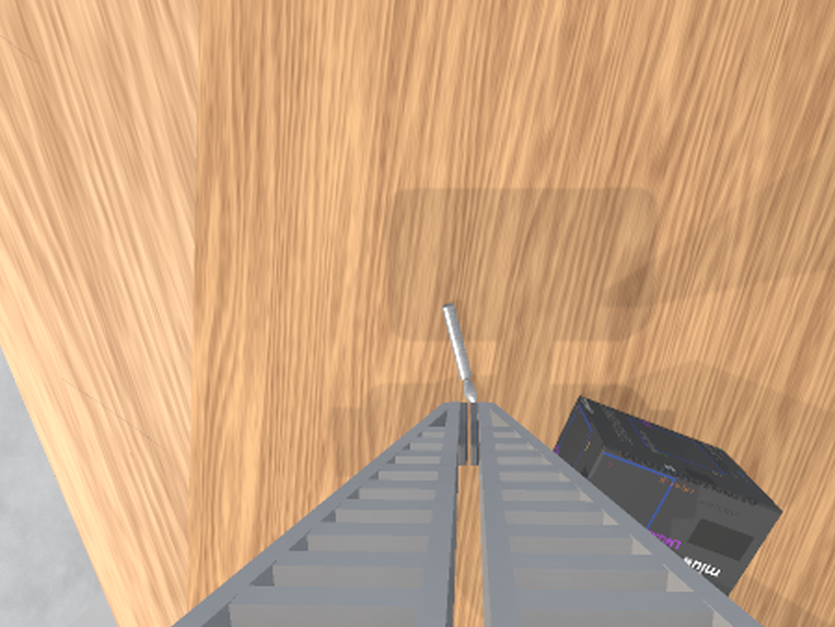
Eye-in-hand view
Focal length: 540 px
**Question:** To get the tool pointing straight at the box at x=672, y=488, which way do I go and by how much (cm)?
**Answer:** right: 6.5 cm, then down: 3.1 cm

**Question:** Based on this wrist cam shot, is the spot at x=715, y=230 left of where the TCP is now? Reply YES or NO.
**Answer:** NO

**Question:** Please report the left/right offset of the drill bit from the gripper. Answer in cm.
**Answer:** left: 0.4 cm

